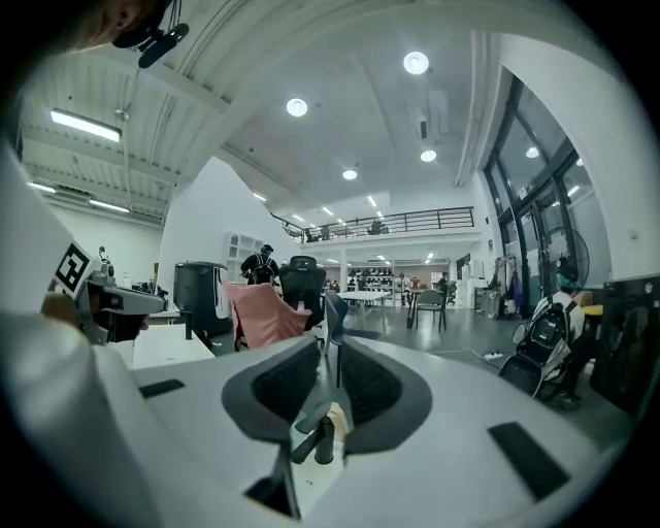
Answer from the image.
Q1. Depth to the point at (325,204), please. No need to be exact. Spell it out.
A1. twenty-five feet

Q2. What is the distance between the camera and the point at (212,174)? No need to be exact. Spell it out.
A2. nine feet

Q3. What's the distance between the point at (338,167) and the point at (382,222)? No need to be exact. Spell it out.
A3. nine feet

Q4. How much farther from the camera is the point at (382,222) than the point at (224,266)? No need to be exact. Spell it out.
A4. thirteen feet

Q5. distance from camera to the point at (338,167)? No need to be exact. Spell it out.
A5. nineteen feet

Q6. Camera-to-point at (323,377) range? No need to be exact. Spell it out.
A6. four feet

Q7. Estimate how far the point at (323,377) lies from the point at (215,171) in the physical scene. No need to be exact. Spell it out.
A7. fourteen feet

